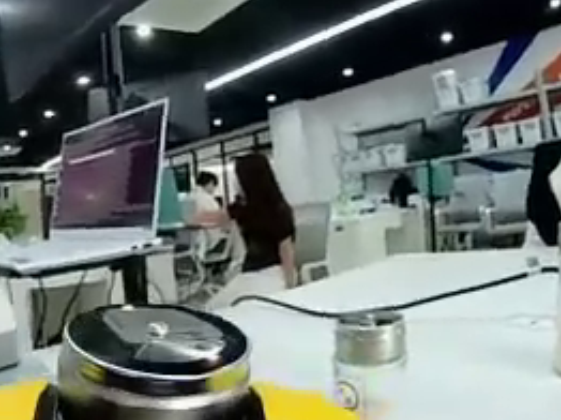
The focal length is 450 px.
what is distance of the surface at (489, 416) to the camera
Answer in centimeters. 27.9 centimeters
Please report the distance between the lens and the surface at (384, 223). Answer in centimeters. 379.9 centimeters
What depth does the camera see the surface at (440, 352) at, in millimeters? 430 millimeters
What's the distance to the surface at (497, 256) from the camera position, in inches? 37.6 inches
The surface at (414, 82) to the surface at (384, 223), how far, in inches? 97.3 inches
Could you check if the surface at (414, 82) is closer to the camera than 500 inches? yes
